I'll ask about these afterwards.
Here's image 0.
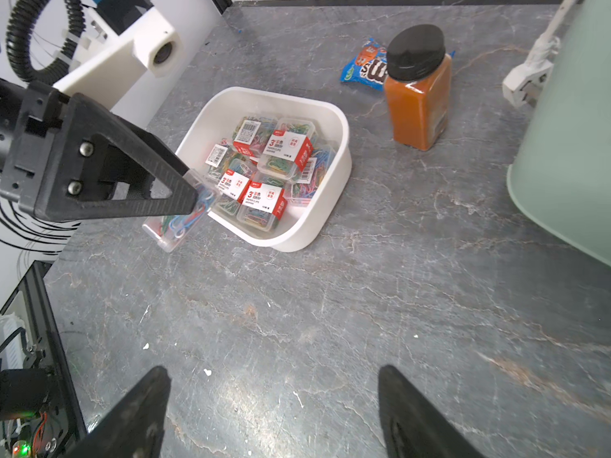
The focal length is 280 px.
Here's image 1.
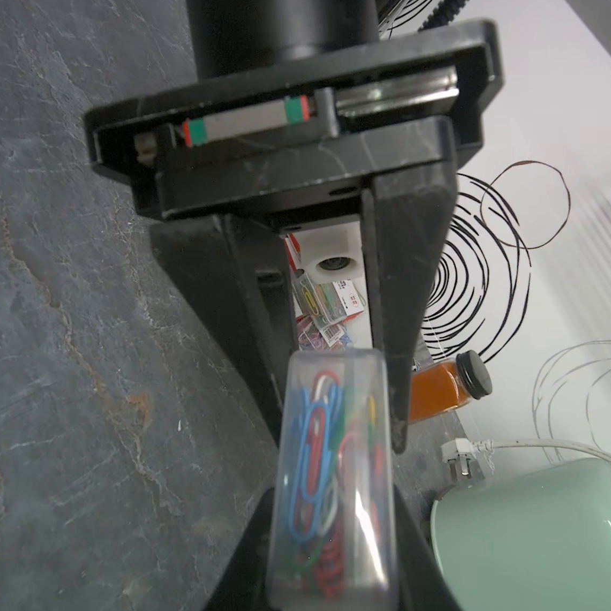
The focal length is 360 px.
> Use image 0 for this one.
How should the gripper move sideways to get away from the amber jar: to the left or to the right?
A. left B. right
A
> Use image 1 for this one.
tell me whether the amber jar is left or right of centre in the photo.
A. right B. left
A
